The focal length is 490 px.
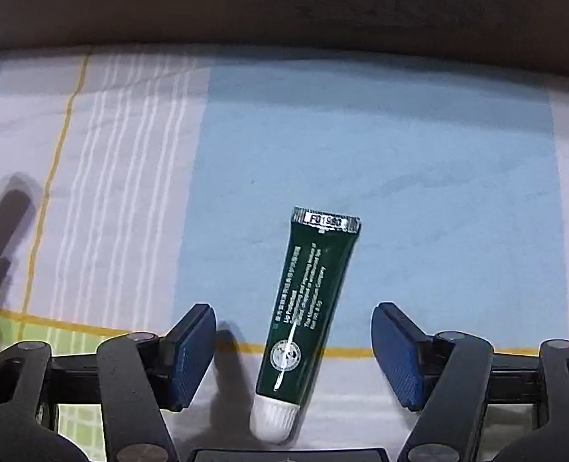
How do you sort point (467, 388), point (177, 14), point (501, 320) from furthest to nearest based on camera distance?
point (177, 14) > point (501, 320) > point (467, 388)

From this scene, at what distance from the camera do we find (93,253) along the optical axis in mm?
200

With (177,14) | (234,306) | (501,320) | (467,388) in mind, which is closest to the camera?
(467,388)

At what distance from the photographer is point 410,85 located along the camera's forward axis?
0.192m

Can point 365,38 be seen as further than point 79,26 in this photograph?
No

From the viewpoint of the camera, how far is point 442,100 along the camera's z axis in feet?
0.615

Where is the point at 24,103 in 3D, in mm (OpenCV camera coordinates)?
(-142, -67, 236)

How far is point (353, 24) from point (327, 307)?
0.367ft

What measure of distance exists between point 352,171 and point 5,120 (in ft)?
0.621

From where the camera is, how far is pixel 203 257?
0.619 feet

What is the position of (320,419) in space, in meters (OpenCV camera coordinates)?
(0.012, 0.065, 0.163)

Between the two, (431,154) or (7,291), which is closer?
(431,154)

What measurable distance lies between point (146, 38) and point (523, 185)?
0.184m

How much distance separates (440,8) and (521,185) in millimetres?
73

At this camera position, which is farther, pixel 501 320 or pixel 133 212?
pixel 133 212

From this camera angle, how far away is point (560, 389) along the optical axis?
7.1cm

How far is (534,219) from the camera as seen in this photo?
6.56 inches

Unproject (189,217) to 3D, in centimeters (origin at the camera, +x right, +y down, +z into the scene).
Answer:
(-3.8, -0.5, 19.5)

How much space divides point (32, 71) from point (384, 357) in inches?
9.28

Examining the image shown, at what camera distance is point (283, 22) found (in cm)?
19.4

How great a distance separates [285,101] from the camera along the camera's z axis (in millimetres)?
201

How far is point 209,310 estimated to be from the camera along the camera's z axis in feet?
0.462

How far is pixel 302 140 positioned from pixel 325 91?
0.024 m
